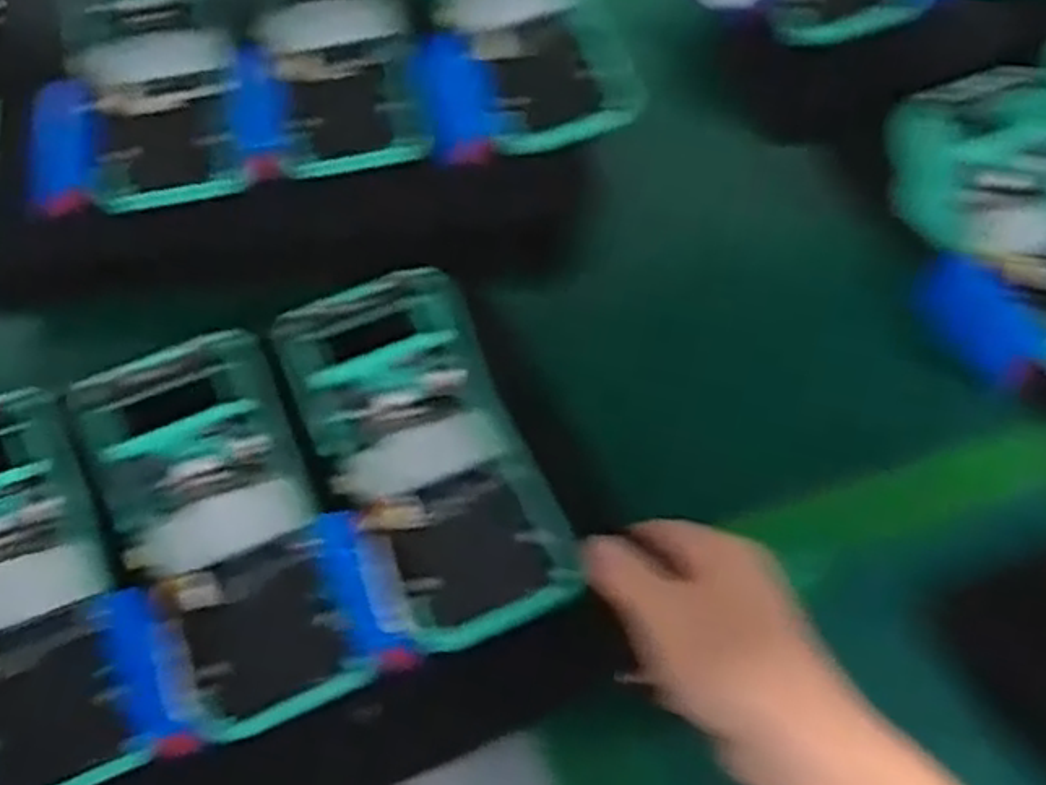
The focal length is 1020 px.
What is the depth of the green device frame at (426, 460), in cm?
45.5
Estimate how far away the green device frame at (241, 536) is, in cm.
45.5
